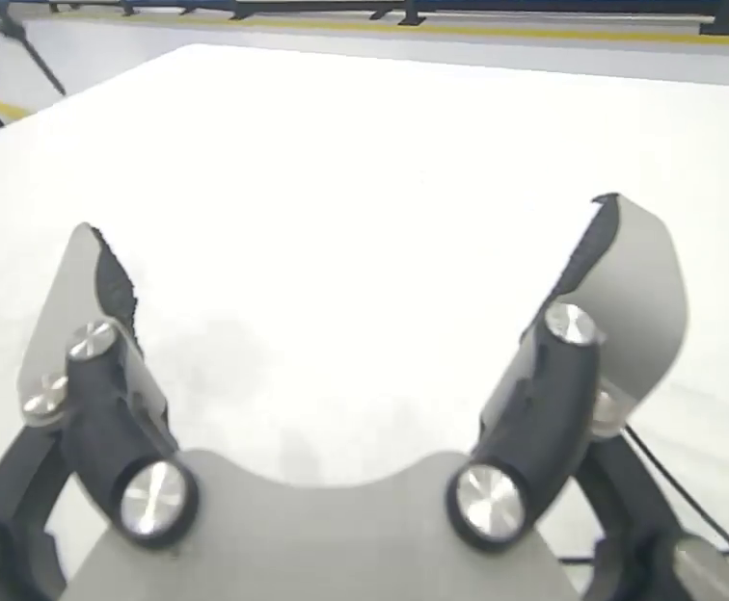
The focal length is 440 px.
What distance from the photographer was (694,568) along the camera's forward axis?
0.242 ft

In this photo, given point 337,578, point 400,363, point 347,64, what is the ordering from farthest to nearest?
point 347,64, point 400,363, point 337,578

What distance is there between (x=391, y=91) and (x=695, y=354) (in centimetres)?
34.8

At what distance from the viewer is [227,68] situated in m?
0.514

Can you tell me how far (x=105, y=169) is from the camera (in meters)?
0.405

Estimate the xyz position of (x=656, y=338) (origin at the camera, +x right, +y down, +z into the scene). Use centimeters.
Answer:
(5.3, 0.6, 8.4)

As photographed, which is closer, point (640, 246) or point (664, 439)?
point (640, 246)

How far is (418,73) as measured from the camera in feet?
1.455

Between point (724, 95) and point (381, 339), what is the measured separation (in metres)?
0.382

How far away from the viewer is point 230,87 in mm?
481

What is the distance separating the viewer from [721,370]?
0.222 meters

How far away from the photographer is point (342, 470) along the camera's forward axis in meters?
0.221

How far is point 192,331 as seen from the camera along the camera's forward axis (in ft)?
0.929

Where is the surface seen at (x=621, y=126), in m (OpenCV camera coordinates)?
(0.223, -0.152, 0.349)

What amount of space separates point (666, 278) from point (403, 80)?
43.2 cm

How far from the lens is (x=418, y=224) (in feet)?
1.028

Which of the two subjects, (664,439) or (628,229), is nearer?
(628,229)

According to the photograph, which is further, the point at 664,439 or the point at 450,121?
the point at 450,121

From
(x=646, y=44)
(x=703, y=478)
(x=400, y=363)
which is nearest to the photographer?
(x=703, y=478)

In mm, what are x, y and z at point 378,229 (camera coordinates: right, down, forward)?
(10, -56, 315)

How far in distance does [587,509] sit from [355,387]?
111 mm

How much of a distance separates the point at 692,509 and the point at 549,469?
16.6 centimetres

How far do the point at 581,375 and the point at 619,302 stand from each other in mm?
19
